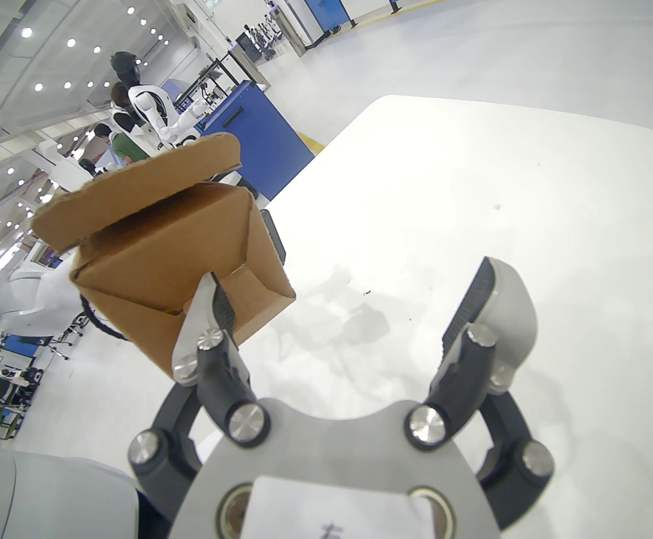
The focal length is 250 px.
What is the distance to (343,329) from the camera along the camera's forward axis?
0.352 metres

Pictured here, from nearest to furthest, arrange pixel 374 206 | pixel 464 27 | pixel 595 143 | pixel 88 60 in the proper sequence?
pixel 595 143
pixel 374 206
pixel 464 27
pixel 88 60

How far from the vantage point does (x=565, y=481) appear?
0.555 ft

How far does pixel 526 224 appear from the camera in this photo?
0.288 metres

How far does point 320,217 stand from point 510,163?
336 mm

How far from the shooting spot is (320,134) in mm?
2451

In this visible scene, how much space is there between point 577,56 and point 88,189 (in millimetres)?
2108

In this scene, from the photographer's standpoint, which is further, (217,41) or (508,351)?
(217,41)

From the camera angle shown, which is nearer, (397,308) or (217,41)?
(397,308)

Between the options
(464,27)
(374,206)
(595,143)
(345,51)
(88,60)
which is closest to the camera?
(595,143)

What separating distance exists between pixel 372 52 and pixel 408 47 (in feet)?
2.383

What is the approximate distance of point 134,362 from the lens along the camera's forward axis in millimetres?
2447

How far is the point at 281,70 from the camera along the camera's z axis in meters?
4.949

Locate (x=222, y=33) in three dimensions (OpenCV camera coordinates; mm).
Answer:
(-2343, -4704, 4788)

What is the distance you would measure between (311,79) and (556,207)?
176.54 inches

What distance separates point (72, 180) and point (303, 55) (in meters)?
5.244

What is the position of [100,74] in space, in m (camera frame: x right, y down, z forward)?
(-4.933, -3.865, 4.576)

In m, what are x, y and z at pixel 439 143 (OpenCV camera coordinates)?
(0.194, -0.210, 0.445)

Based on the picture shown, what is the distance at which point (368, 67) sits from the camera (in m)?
2.781

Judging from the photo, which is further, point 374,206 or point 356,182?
point 356,182

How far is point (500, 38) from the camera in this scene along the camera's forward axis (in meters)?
1.690

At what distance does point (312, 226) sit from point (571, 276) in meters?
0.408

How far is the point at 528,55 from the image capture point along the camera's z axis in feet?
4.678
